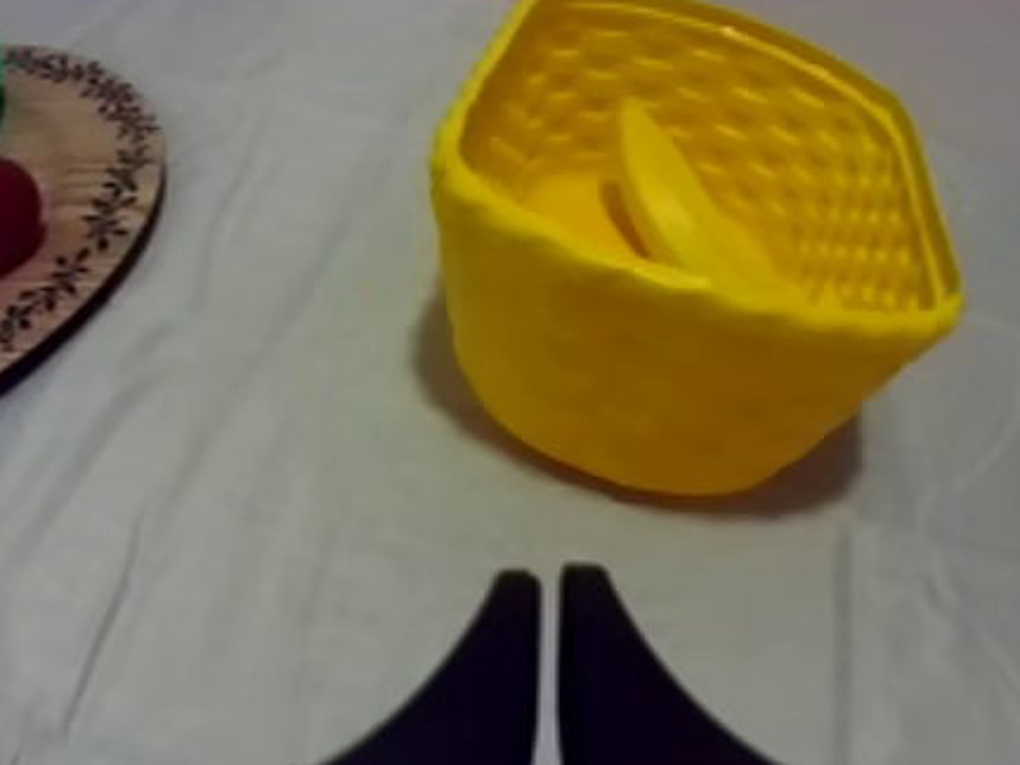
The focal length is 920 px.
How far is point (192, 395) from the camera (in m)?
0.31
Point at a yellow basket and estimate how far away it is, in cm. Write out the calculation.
Position in the image: (671, 386)
Endpoints: (435, 148), (921, 351)
Apparent span = sqrt((921 - 435)**2 + (351 - 148)**2) = 527 px
Physical span ~ 16.1 cm
Distance from the camera = focal length * physical span / apparent span = 920 * 16.1 / 527 = 28.1 cm
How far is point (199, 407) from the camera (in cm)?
31.1
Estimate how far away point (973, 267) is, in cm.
49.8
